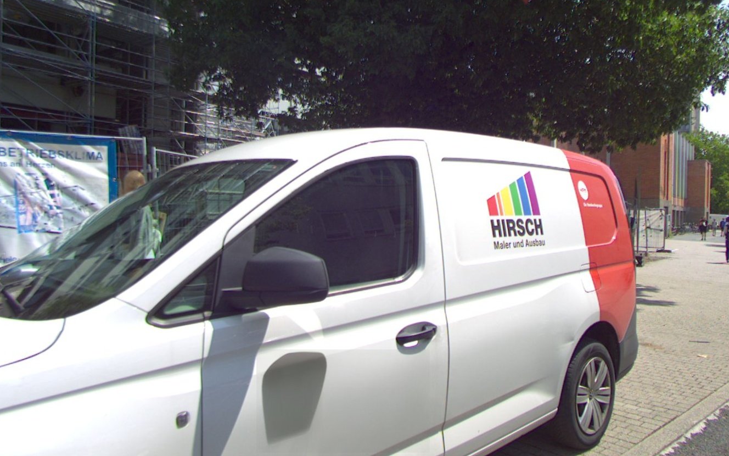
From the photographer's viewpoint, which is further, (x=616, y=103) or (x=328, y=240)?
(x=616, y=103)

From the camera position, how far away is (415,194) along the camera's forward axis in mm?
2414

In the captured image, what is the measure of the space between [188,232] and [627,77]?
669 inches

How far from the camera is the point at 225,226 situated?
180 cm

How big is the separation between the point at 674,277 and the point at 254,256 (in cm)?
1188

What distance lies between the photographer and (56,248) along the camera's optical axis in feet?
9.01

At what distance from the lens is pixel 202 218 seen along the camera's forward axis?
6.24 feet

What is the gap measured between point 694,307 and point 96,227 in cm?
845

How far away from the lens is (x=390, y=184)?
8.11 ft

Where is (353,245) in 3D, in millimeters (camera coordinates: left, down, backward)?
(57, 88, -2842)

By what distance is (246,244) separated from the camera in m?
3.51

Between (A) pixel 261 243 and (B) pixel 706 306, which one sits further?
(B) pixel 706 306

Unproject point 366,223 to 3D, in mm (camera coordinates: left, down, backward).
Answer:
(-11, -16, -2184)

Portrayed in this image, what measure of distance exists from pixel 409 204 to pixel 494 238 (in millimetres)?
523

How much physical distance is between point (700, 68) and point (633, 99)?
77.7 inches

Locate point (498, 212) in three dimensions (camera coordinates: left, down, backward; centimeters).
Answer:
(-68, -7, -274)

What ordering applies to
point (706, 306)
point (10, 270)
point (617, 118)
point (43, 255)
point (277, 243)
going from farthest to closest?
point (617, 118)
point (706, 306)
point (277, 243)
point (43, 255)
point (10, 270)

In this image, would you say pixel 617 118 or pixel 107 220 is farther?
pixel 617 118

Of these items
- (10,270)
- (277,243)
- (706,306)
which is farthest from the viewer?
(706,306)

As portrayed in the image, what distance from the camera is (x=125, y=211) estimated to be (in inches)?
113

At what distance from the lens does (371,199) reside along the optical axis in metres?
2.30

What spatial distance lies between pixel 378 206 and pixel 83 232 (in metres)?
1.50

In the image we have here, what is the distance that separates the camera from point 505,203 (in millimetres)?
2815
